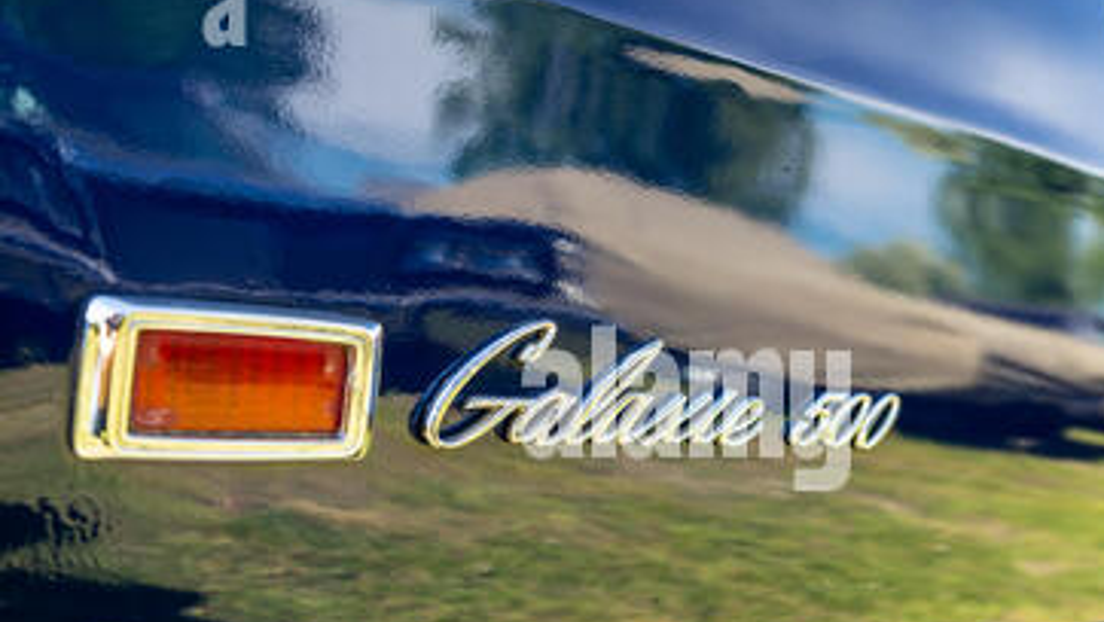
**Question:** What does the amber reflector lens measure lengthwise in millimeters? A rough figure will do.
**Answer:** roughly 81 mm

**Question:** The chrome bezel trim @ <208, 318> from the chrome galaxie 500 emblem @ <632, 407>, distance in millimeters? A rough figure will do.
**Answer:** roughly 197 mm

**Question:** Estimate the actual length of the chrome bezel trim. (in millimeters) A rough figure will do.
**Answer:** roughly 110 mm

